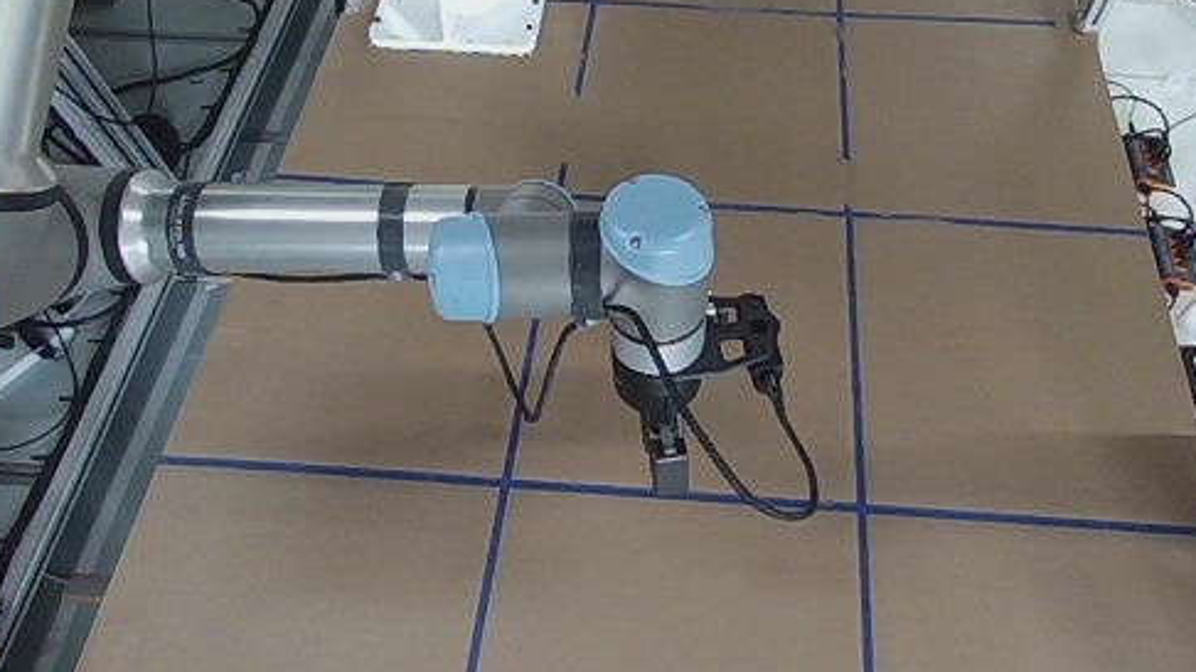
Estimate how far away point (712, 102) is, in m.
1.359
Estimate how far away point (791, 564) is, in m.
0.975
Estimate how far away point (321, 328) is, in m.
1.137
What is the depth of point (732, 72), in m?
1.393
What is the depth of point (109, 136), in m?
1.819
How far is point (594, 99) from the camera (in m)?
1.358
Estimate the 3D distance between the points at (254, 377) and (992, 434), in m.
0.880
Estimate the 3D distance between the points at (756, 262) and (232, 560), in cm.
69.5
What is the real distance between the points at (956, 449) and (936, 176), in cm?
39.9
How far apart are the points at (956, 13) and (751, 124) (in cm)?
41.3
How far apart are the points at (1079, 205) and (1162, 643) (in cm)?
55.8
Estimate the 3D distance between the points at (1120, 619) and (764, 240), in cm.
58.7
